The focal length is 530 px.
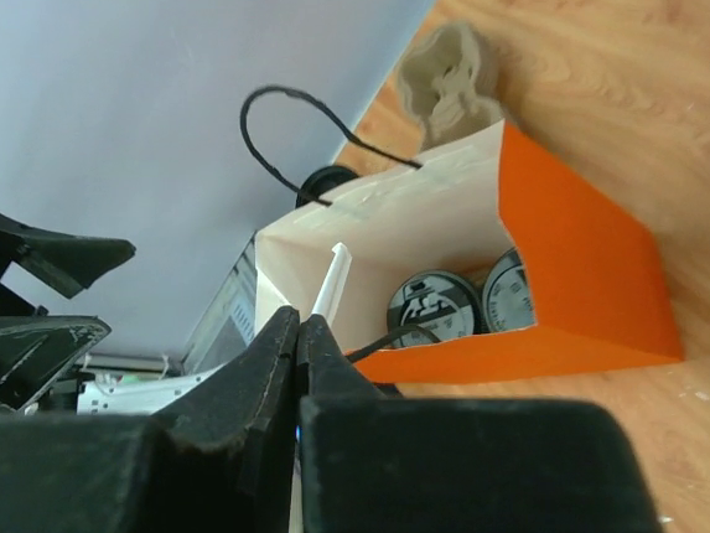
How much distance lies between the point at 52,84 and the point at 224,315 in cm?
43.4

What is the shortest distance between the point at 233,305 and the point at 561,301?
67.3 centimetres

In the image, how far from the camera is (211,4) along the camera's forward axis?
0.62 metres

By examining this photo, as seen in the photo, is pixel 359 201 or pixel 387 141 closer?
pixel 359 201

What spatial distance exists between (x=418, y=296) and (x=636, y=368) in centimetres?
19.4

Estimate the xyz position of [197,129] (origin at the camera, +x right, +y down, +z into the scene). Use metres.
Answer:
(-0.215, -0.187, 0.709)

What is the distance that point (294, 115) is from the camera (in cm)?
76.9

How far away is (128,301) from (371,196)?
607 mm

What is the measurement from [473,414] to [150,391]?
0.62m

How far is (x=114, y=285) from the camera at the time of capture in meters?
0.80

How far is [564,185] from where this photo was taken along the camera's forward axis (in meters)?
0.32

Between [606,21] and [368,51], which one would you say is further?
[368,51]

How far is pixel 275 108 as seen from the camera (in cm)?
74.8

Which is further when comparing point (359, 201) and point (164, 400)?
point (164, 400)

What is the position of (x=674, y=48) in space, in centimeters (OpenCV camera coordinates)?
(28.7, -19.6, 48.9)

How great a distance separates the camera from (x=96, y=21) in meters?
0.57

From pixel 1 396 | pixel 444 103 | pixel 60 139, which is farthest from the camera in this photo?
pixel 60 139

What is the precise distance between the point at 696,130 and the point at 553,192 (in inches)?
9.79

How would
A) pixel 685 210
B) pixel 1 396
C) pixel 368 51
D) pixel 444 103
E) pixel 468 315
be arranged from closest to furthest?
pixel 1 396 → pixel 468 315 → pixel 685 210 → pixel 444 103 → pixel 368 51

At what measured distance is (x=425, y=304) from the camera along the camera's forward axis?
0.45m

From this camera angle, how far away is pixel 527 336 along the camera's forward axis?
0.27 meters

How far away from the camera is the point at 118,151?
67.2 centimetres

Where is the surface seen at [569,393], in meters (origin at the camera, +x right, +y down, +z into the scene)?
(0.193, 0.115, 0.495)
